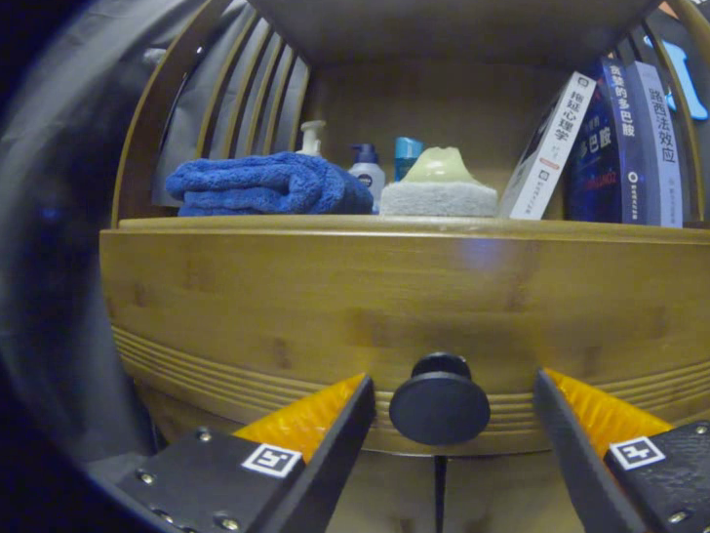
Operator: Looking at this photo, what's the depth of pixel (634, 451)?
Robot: 47 millimetres.
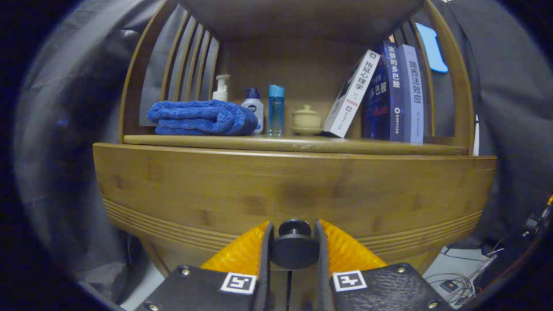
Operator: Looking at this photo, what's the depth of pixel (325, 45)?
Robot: 501 millimetres.
